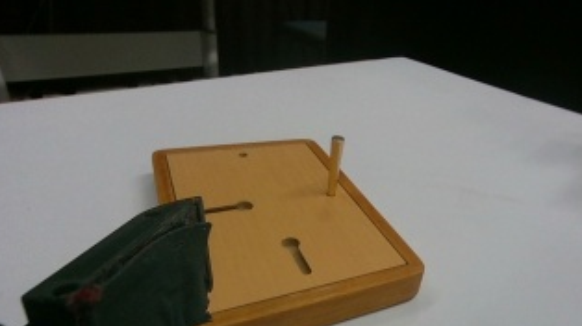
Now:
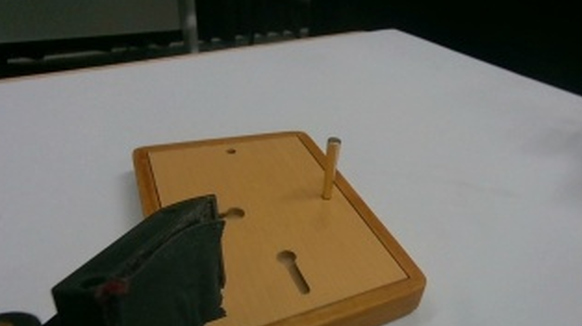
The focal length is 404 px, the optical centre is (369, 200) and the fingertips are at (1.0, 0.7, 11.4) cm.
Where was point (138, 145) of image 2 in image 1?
[157, 148]
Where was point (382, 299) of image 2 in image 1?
[381, 281]
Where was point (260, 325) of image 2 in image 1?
[263, 299]
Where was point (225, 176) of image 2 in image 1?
[236, 175]
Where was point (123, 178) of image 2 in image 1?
[143, 178]
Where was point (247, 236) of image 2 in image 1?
[254, 224]
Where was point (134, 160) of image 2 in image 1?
[153, 160]
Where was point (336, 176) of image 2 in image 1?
[339, 175]
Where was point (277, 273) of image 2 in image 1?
[281, 256]
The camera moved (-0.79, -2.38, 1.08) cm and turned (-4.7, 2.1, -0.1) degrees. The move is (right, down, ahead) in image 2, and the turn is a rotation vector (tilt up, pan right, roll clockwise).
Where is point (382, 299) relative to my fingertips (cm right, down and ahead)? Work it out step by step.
In image 1: (381, 281)
Lens distortion: small
With the camera's turn undone = (381, 281) rotated by (4.7, -2.1, 0.1) degrees = (366, 247)
Shift in y = 247 - 299 = -52 px
Pixels from centre = 247 - 200 = 47 px
Depth = (focal length · move down - pixels from centre · move ahead) / shift = (404 · (-2.38) - 47 · 1.08) / (-52) = (-961.52 - 50.76) / (-52) = -1012.28 / (-52) = 19.5 cm
Right of the camera = (x - centre x) · depth / focal length = (382 - 369) · 19.5 / 404 = 0.6 cm
Down from the camera = (y - centre y) · depth / focal length = (299 - 200) · 19.5 / 404 = 4.8 cm
From the fingertips = (right, down, depth) - fingertips = (0.6, 4.8, 19.5) - (1.0, 0.7, 11.4) = (-0.4, 4.1, 8.1) cm
Is that point where the fingertips would close? no
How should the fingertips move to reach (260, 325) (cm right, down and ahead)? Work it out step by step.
In image 1: (263, 299)
Lens distortion: small
With the camera's turn undone = (263, 299) rotated by (4.7, -2.1, 0.1) degrees = (249, 265)
Shift in y = 265 - 325 = -60 px
Pixels from centre = 265 - 200 = 65 px
Depth = (focal length · move down - pixels from centre · move ahead) / shift = (404 · (-2.38) - 65 · 1.08) / (-60) = (-961.52 - 70.2) / (-60) = -1031.72 / (-60) = 17.2 cm
Right of the camera = (x - centre x) · depth / focal length = (260 - 369) · 17.2 / 404 = -4.6 cm
Down from the camera = (y - centre y) · depth / focal length = (325 - 200) · 17.2 / 404 = 5.3 cm
From the fingertips = (right, down, depth) - fingertips = (-4.6, 5.3, 17.2) - (1.0, 0.7, 11.4) = (-5.6, 4.6, 5.8) cm
Is that point where the fingertips would close? no
